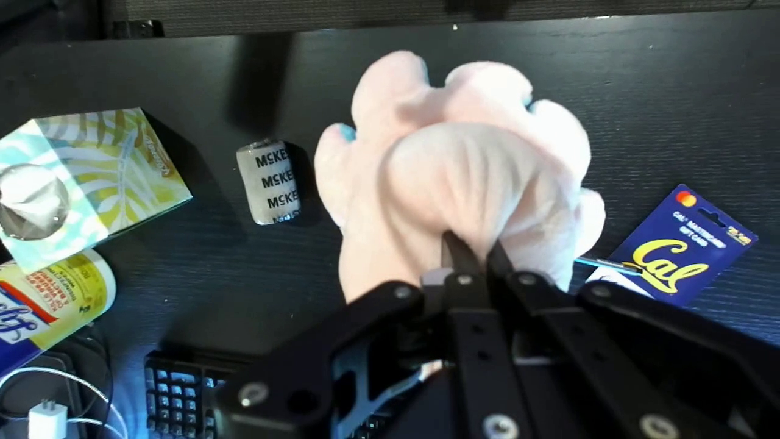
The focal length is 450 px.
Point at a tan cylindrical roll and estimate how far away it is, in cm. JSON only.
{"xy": [269, 182], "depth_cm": 44.8}
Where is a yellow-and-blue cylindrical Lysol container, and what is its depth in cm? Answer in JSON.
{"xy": [55, 305], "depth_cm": 49.0}
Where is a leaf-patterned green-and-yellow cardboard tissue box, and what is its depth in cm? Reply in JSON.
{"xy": [97, 182], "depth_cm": 40.5}
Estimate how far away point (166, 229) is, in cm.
53.9
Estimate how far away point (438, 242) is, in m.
0.165
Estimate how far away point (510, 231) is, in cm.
16.3
